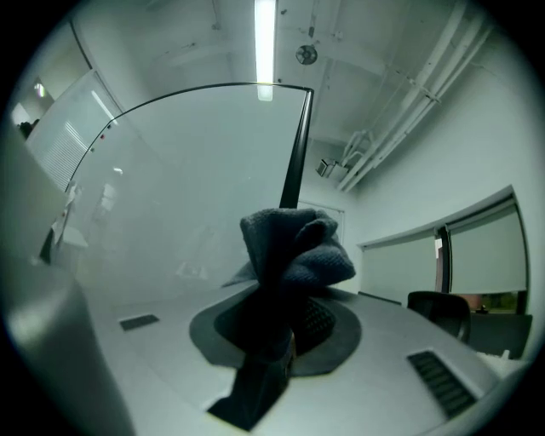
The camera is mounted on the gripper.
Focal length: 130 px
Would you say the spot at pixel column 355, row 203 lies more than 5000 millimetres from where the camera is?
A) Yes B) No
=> B)
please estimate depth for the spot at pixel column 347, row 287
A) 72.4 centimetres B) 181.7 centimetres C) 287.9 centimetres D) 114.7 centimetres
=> B)
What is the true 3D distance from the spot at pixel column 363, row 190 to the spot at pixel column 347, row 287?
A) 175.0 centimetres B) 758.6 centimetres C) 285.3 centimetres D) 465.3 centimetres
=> A)
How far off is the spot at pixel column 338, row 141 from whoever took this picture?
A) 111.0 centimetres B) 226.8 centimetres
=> B)
